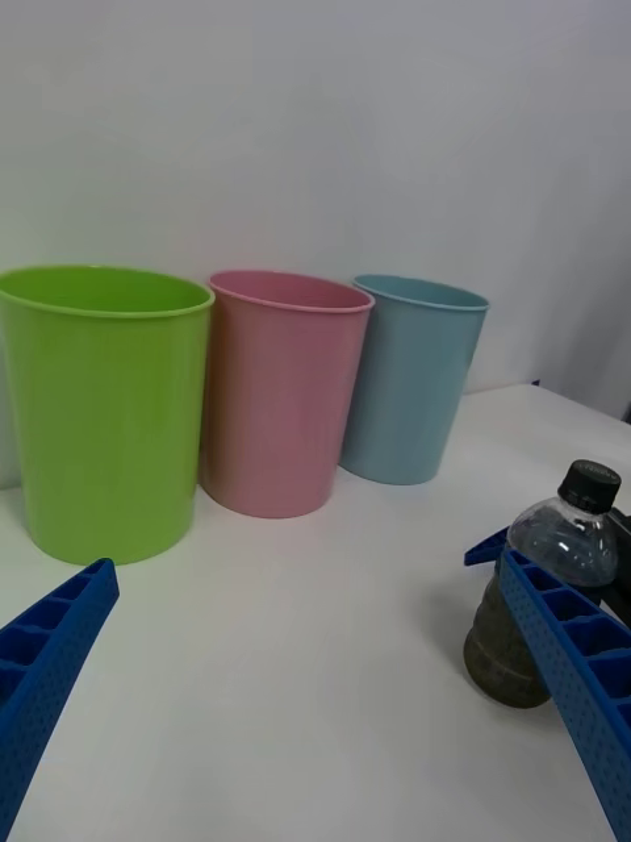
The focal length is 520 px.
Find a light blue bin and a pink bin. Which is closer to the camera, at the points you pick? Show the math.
Light blue bin: pixel (417, 355), depth ≈ 54.8 cm
Pink bin: pixel (281, 372), depth ≈ 45.4 cm
Comparison: 45.4 < 54.8
Closer: pink bin
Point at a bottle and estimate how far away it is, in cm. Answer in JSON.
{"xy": [572, 536], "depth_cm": 30.0}
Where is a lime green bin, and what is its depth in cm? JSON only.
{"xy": [105, 392], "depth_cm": 36.5}
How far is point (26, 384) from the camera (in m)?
0.366
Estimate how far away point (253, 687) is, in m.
0.338
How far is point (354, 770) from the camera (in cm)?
29.8
